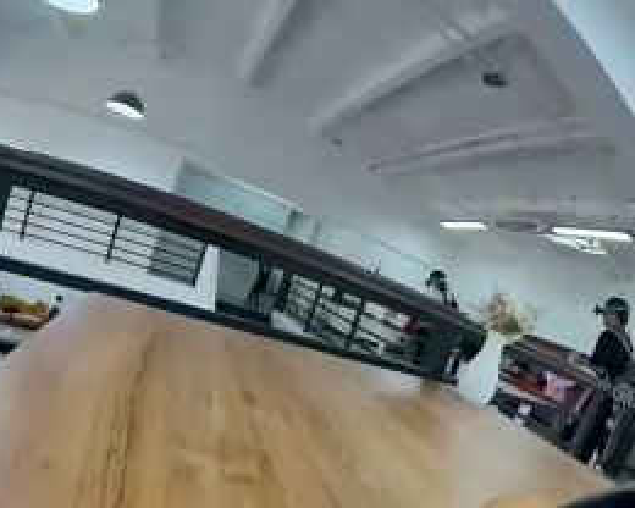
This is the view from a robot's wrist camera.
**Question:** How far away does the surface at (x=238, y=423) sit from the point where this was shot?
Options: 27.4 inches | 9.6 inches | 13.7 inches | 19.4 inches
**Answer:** 13.7 inches

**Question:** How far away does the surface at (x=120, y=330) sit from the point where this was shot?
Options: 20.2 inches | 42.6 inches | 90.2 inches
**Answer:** 20.2 inches

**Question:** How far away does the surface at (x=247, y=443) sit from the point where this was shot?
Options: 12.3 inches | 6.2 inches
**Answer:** 12.3 inches

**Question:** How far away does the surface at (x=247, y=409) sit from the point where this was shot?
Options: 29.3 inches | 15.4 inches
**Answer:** 15.4 inches

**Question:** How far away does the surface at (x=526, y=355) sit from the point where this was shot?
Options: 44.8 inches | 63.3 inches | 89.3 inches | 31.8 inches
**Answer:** 44.8 inches

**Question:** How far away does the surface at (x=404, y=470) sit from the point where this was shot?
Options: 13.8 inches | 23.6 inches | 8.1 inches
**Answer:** 13.8 inches

